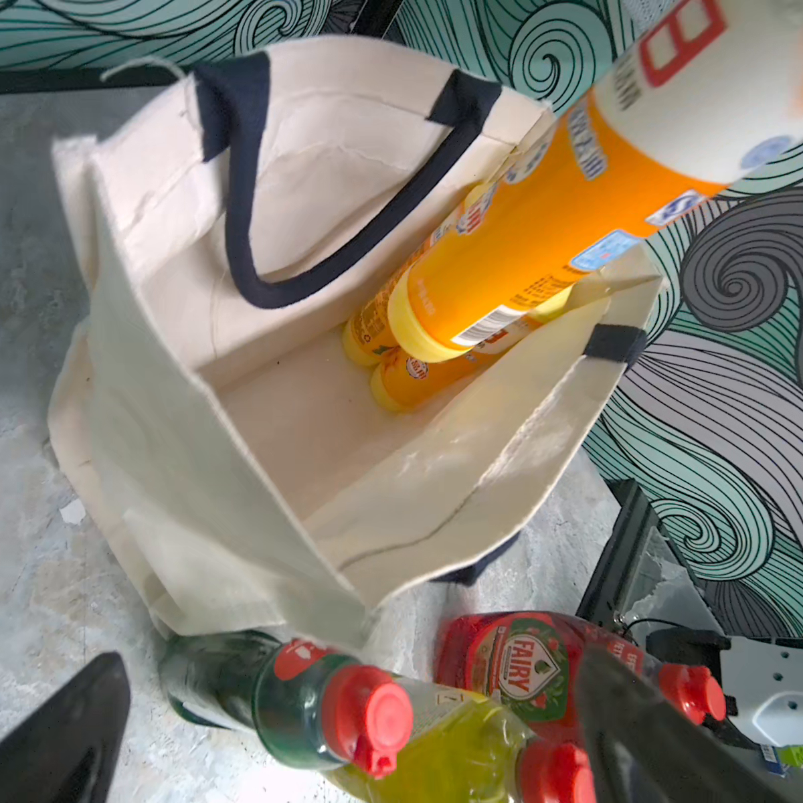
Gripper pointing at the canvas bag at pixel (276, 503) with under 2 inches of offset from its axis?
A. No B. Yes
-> B.
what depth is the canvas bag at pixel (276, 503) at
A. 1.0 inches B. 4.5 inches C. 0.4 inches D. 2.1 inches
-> B.
